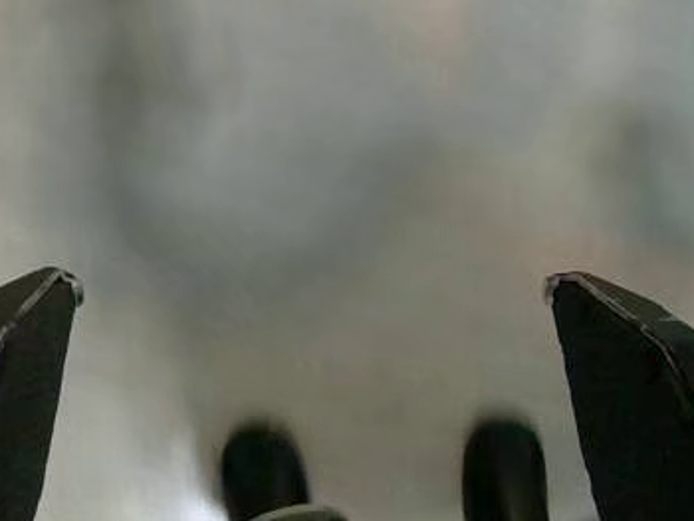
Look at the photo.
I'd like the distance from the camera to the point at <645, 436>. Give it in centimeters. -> 9.1 cm
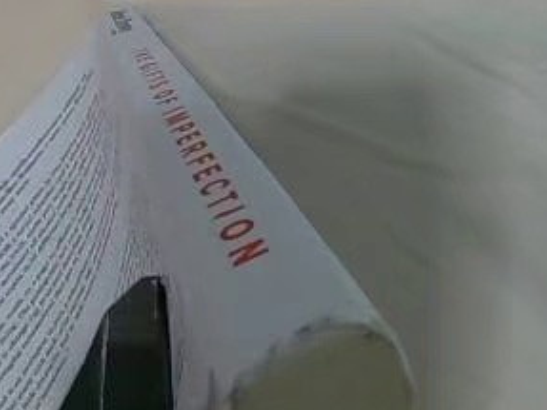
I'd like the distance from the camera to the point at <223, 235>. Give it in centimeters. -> 7.8 cm
